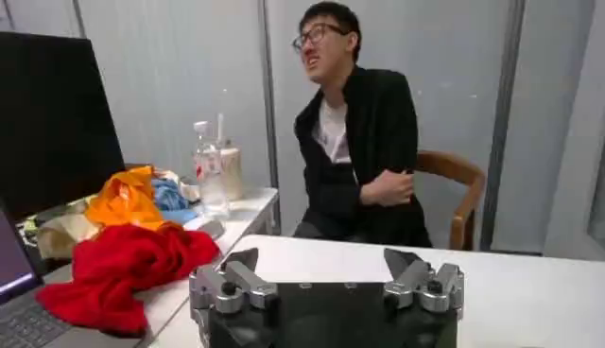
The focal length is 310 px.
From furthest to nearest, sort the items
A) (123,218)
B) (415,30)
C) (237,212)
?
(415,30), (237,212), (123,218)

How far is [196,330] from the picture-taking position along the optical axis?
414mm

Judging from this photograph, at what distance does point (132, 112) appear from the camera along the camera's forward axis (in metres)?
2.116

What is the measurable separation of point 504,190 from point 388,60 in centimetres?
95.0

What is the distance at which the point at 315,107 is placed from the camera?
1.122m

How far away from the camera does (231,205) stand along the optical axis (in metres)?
0.842

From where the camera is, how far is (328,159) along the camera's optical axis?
1.086m

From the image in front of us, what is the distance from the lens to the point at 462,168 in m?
1.209

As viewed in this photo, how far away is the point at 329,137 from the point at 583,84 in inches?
49.85

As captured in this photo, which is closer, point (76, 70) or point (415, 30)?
point (76, 70)

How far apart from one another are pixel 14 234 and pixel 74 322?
0.199 meters

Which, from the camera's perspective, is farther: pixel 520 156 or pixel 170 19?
pixel 170 19

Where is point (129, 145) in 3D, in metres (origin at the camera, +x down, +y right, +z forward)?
(-0.232, -1.230, 2.199)

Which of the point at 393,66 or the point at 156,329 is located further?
the point at 393,66

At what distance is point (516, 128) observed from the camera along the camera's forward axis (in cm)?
159.7

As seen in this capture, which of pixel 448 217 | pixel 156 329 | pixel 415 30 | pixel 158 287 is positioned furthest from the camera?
pixel 448 217

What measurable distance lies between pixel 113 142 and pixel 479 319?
0.787m

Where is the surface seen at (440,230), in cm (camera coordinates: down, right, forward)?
(31.2, 81.3, 185.1)

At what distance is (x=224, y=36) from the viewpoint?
5.991 ft

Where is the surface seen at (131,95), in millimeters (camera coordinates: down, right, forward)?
(-556, -1151, 2079)

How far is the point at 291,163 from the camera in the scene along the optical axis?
6.430 ft

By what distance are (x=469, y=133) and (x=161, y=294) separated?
1.675m

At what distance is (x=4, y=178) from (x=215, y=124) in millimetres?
1482
